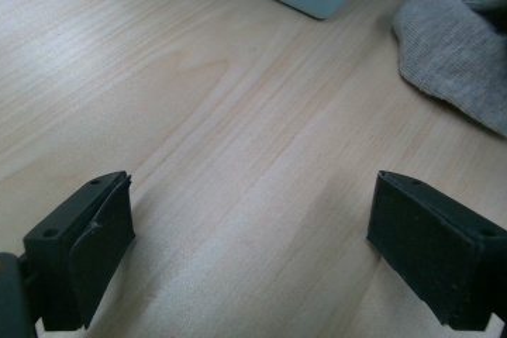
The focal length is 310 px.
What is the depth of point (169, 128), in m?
0.126
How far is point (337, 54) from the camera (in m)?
0.145
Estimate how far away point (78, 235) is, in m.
0.066
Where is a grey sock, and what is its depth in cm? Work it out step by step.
Location: (457, 61)
Endpoints: (444, 99), (487, 23)
Size in pixels = sqrt((487 - 444)**2 + (99 - 23)**2) = 87 px
Physical size ~ 3.5 cm
Depth = focal length * physical size / size in pixels = 310 * 3.5 / 87 = 12.5 cm
